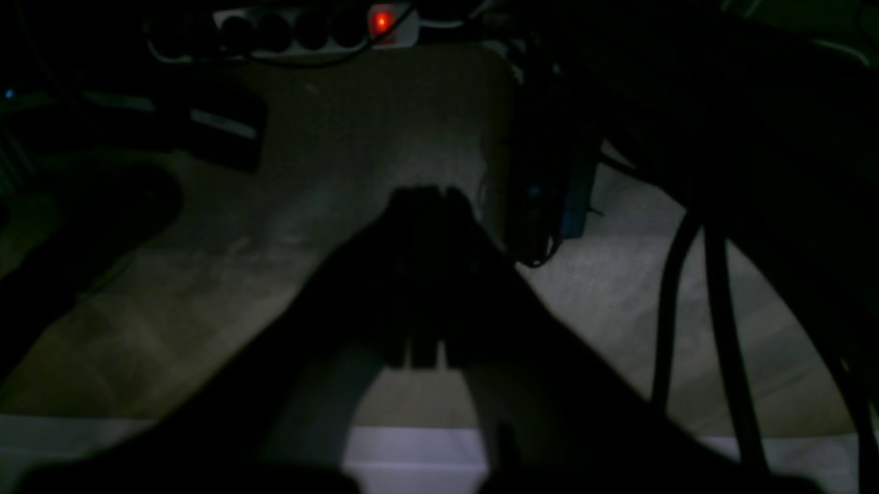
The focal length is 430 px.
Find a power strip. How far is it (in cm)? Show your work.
Location: (316, 28)
Opposite edges: (213, 36), (421, 21)
Span in pixels = √((421 − 213)² + (36 − 21)²) = 209 px
Physical span ≈ 20.8 cm
Distance = focal length × physical span / span in pixels = 430 × 20.8 / 209 = 42.8 cm
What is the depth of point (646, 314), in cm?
81.4
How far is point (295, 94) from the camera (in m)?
0.591
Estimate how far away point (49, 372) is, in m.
0.989
